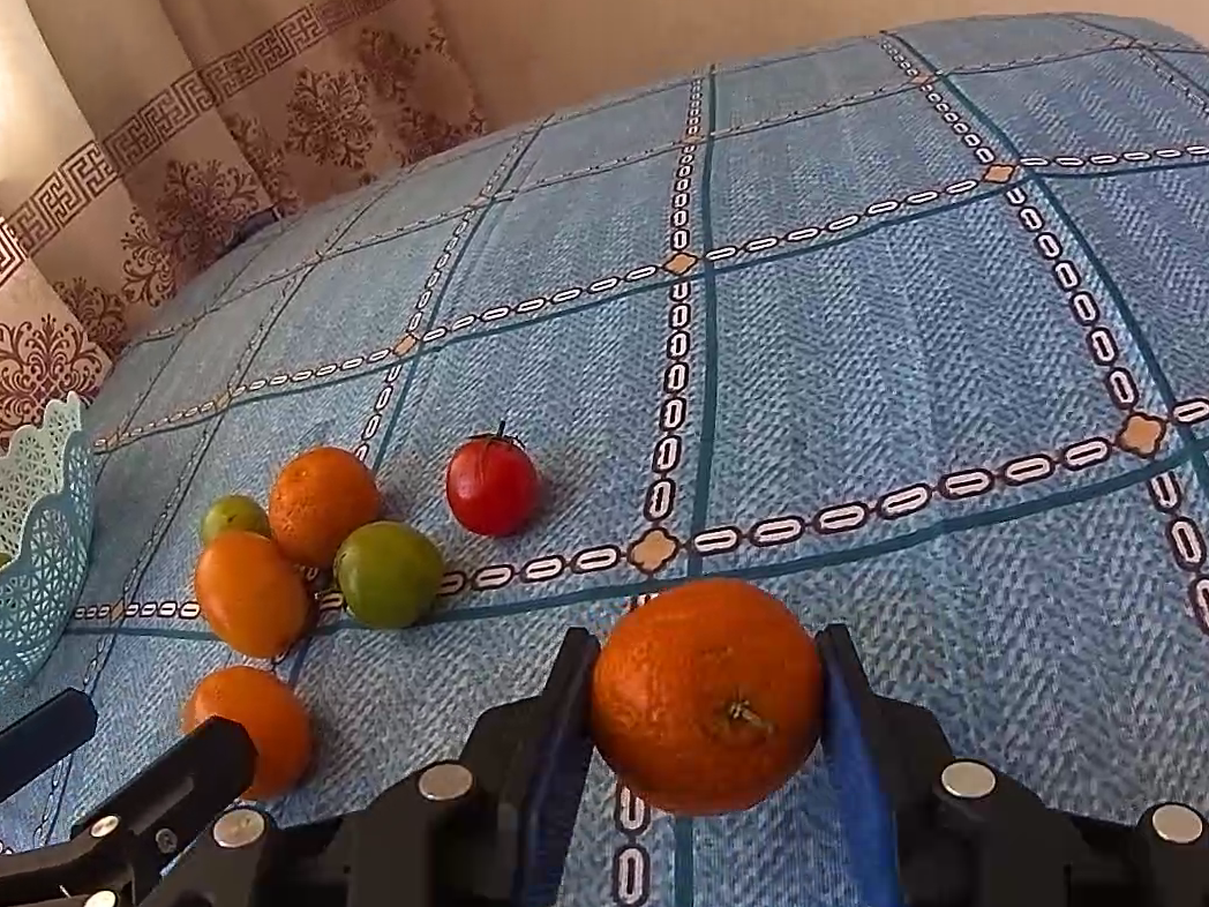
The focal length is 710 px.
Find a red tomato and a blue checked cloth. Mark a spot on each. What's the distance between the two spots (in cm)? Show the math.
Red tomato: at (492, 481), depth ≈ 18.6 cm
Blue checked cloth: at (1023, 346), depth ≈ 18.5 cm
Gap in the image plane ≈ 15.2 cm
Depth gap = 18.6 − 18.5 = 0.1 cm
Total distance = √(gap in the image plane² + depth gap²) = √(15.2² + 0.1²) = 15.2 cm
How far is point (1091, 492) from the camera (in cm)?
14.9
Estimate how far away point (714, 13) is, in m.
0.923
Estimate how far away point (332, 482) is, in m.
0.199
